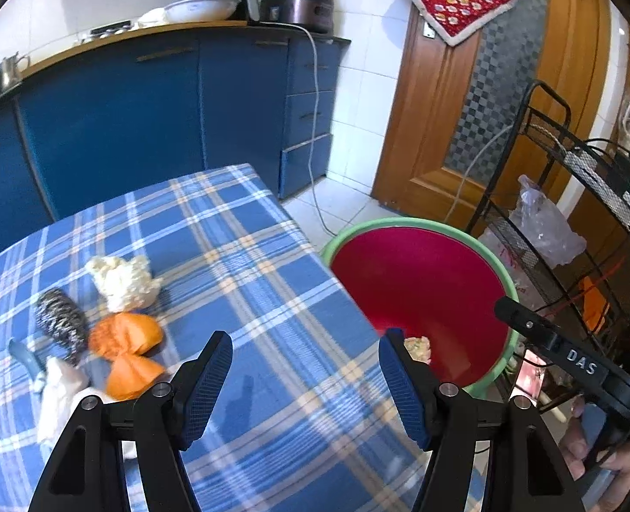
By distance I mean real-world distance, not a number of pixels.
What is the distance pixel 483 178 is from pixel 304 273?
1120 millimetres

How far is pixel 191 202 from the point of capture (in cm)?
29.6

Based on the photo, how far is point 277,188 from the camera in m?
1.16

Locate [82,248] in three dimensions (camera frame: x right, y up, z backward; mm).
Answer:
(-270, 12, -225)

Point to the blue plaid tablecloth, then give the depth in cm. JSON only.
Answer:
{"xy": [245, 273], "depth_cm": 22.9}

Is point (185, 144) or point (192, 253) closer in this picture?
point (192, 253)

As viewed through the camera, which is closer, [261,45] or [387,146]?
[261,45]

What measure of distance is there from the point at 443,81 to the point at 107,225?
1.15m

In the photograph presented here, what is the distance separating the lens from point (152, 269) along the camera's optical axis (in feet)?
0.72

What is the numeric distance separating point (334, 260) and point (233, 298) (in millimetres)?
131

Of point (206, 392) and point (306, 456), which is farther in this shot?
point (306, 456)

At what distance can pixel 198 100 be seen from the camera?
59.1 cm

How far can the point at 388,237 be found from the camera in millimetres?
358

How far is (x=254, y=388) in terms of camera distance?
0.524ft

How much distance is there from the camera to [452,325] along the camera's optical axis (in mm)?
385

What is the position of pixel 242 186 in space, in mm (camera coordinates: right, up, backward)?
(-93, 90, -329)

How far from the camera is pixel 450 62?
2.432 ft

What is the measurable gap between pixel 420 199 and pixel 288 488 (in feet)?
4.10
